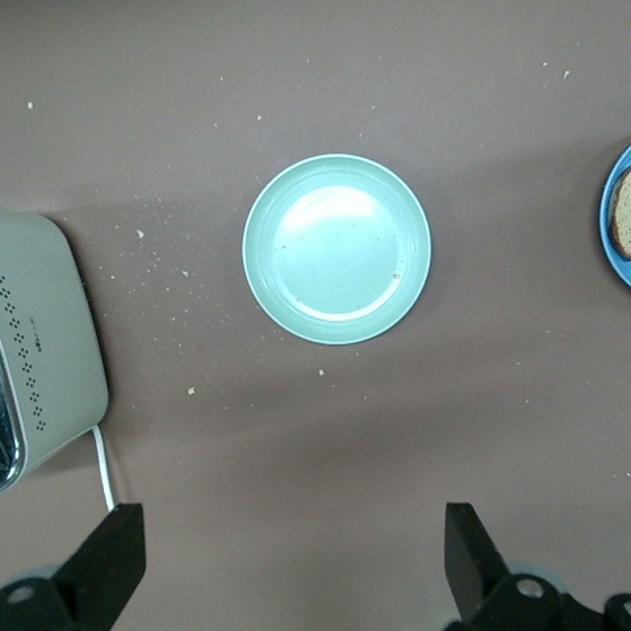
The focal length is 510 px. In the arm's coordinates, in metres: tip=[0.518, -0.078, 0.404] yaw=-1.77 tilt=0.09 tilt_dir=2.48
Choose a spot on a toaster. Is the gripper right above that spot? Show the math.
Toaster: pixel (4, 380)
Going straight down, the gripper lands at: (334, 314)
Gap right in the image ≈ -0.262 m
Gap up in the image ≈ -0.022 m
Image right, in the arm's axes = (cos(yaw), sin(yaw)) = (cos(-1.77), sin(-1.77)) = (-0.198, -0.980)
Image up, in the arm's axes = (-sin(yaw), cos(yaw)) = (0.980, -0.198)
Move = gap right × image right + gap up × image up = -0.262 × (-0.198, -0.980) + (-0.022) × (0.980, -0.198) = (0.030, 0.261) m
Target = tip + move = (0.518, -0.078) + (0.030, 0.261) = (0.548, 0.183) m
Length of the move = √(0.030² + 0.261²) = 0.263 m
Lined up (within 0.02 m)? 0.263 ≥ 0.02, so no
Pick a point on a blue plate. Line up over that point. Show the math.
Blue plate: pixel (338, 230)
Going straight down, the gripper lands at: (334, 314)
Gap right in the image ≈ 0.005 m
Gap up in the image ≈ 0.091 m
Image right, in the arm's axes = (cos(yaw), sin(yaw)) = (cos(-1.77), sin(-1.77)) = (-0.198, -0.980)
Image up, in the arm's axes = (-sin(yaw), cos(yaw)) = (0.980, -0.198)
Move = gap right × image right + gap up × image up = 0.005 × (-0.198, -0.980) + 0.091 × (0.980, -0.198) = (0.088, -0.023) m
Target = tip + move = (0.518, -0.078) + (0.088, -0.023) = (0.606, -0.101) m
Length of the move = √(0.088² + (-0.023)²) = 0.091 m
Already lined up (within 0.02 m)? 0.091 ≥ 0.02, so no
